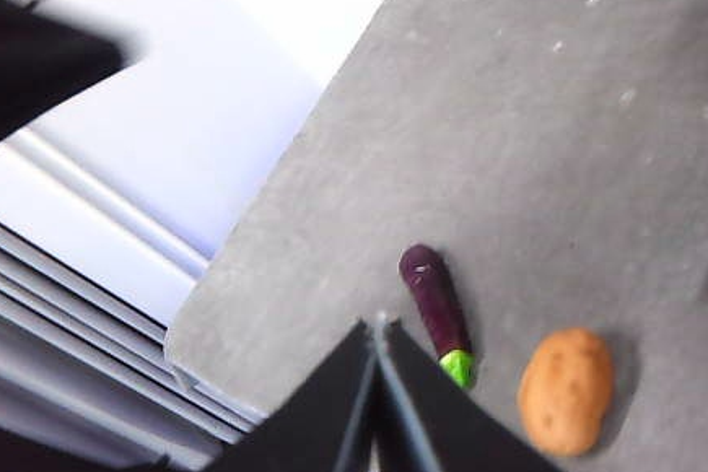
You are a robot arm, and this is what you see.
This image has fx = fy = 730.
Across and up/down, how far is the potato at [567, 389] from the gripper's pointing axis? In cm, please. Move 13.1 centimeters right and 24.6 centimeters down.
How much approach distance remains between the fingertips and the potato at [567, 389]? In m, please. Around 0.321 meters to go.
